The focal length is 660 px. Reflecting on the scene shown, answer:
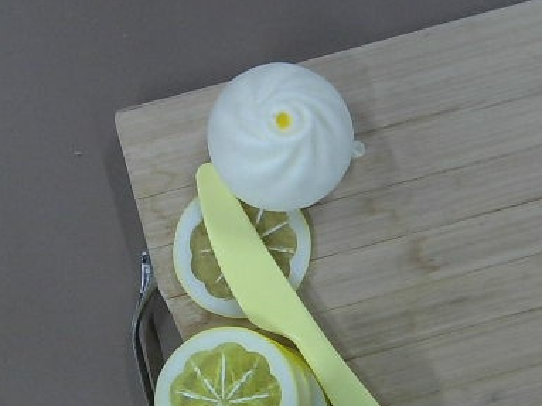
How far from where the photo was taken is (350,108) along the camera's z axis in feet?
0.934

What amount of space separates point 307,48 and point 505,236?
4.81 inches

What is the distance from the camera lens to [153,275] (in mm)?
288

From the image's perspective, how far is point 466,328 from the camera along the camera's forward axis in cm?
27.0

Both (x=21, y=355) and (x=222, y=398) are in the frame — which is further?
(x=21, y=355)

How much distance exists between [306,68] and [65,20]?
115 mm

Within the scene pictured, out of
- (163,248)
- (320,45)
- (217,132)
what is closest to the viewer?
(217,132)

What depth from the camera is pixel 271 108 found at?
0.808ft

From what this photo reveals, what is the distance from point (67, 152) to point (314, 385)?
152 millimetres

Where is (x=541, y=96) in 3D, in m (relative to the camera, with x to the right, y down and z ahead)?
(0.117, -0.046, 0.281)

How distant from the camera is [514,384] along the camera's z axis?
26.7 centimetres

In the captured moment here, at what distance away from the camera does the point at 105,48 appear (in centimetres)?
31.0

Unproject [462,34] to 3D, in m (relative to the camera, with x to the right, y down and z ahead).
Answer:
(0.083, -0.073, 0.287)

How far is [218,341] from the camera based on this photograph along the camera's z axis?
0.259 m

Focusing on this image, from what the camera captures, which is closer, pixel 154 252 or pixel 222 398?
pixel 222 398

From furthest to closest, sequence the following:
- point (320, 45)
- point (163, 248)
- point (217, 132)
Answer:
1. point (320, 45)
2. point (163, 248)
3. point (217, 132)

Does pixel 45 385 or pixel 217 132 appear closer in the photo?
pixel 217 132

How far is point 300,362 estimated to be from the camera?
263 millimetres

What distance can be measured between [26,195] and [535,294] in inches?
8.96

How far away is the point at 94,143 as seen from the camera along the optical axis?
304 mm

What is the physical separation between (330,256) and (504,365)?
0.086 meters

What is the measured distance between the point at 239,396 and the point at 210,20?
0.169 m

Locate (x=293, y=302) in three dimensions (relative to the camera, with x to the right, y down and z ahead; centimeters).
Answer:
(0.9, 4.0, 26.6)
